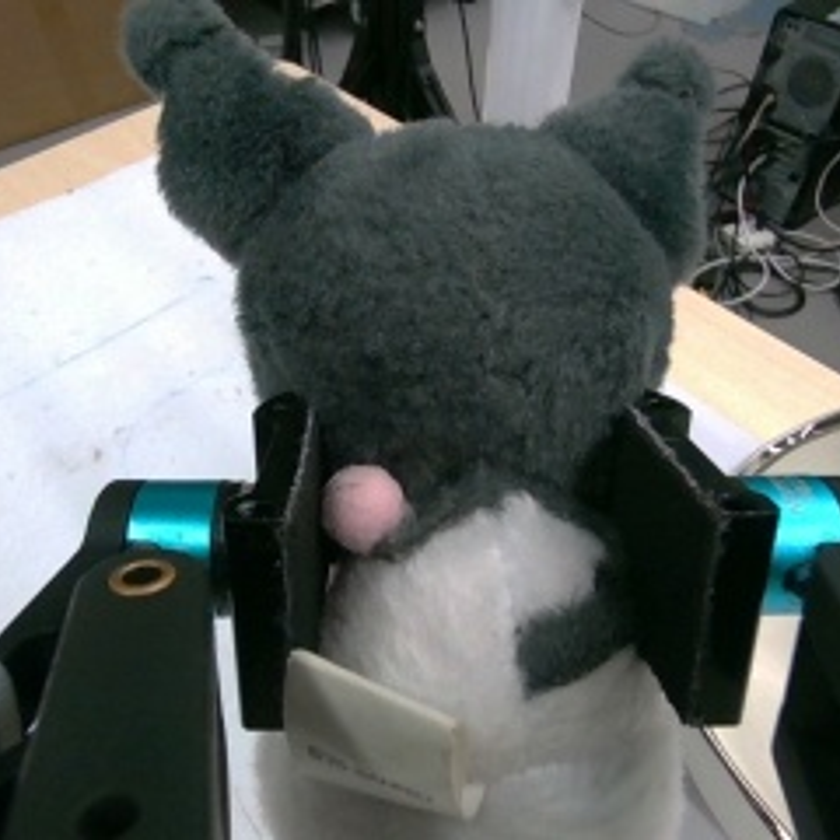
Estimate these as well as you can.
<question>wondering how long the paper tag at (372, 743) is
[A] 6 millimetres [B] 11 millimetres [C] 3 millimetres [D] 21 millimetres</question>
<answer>D</answer>
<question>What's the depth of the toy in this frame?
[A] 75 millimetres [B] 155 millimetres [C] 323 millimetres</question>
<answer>A</answer>
